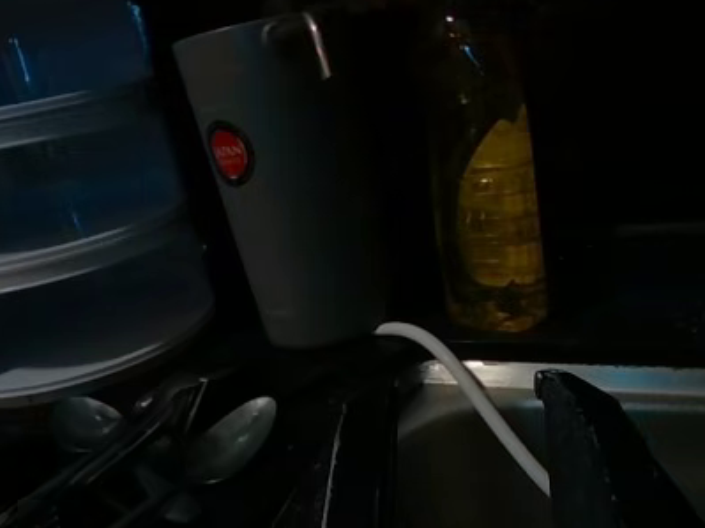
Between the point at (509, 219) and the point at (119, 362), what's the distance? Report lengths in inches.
11.9 in
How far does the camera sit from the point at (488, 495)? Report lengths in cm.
45.9 cm
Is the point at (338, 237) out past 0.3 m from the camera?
yep
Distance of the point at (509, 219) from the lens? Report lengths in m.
0.478 m
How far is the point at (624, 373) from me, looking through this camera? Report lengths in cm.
43.6 cm
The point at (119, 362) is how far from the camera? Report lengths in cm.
53.9 cm
